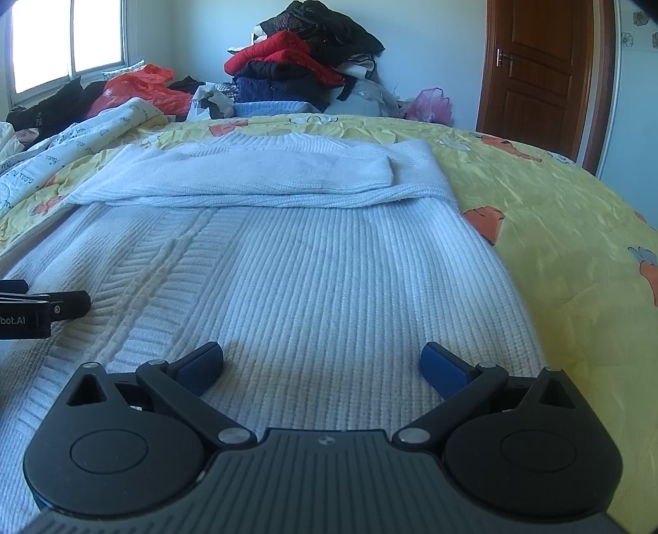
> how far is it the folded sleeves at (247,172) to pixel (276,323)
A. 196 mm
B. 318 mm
A
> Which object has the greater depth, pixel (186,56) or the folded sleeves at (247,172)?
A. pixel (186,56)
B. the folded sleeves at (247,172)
A
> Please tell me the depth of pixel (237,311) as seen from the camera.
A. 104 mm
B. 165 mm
B
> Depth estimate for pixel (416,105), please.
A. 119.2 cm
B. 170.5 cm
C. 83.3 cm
B
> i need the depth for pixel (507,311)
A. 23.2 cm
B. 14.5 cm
B
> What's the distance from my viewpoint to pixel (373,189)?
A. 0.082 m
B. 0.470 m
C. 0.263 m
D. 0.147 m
C
